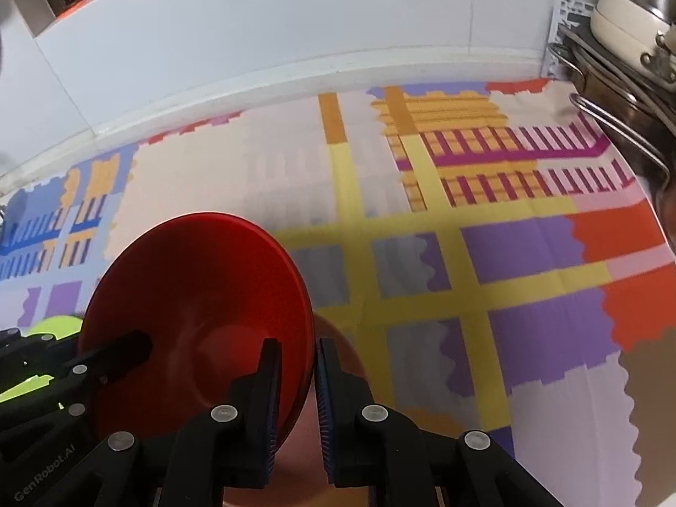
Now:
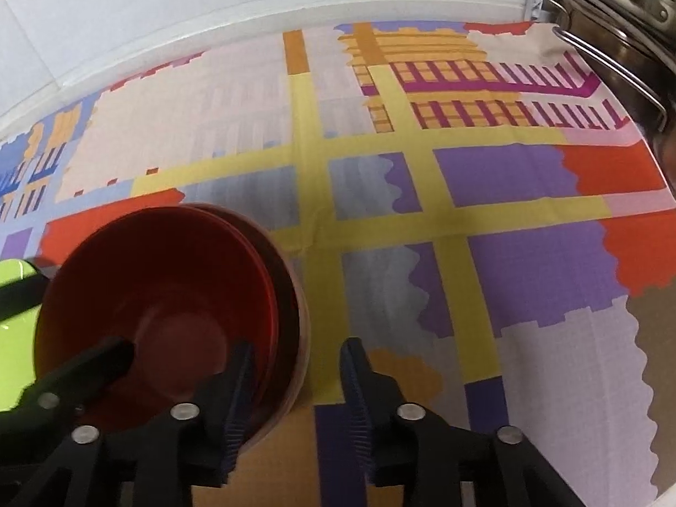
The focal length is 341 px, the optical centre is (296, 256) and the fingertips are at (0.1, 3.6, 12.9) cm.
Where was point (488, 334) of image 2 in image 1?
[501, 392]
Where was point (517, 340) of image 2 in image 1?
[525, 397]
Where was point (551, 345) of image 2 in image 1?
[553, 399]
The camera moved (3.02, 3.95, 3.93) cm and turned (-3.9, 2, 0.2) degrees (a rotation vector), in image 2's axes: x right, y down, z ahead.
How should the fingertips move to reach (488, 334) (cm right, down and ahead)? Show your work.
Match in image 1: (501, 392)
Lens distortion: too large to triangulate
Depth by eye ≈ 17.5 cm
Right of the camera ≈ 11.4 cm
Down from the camera ≈ 4.6 cm
From the fingertips = (right, down, depth) - fingertips = (11.4, 4.6, 17.5) - (0.1, 3.6, 12.9) = (11.3, 1.0, 4.6) cm
Between the fingers? no
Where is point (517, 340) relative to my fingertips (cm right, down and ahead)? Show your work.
Match in image 1: (525, 397)
Lens distortion: too large to triangulate
Depth by eye ≈ 16.9 cm
Right of the camera ≈ 13.3 cm
Down from the camera ≈ 5.0 cm
From the fingertips = (right, down, depth) - fingertips = (13.3, 5.0, 16.9) - (0.1, 3.6, 12.9) = (13.2, 1.4, 4.0) cm
Between the fingers? no
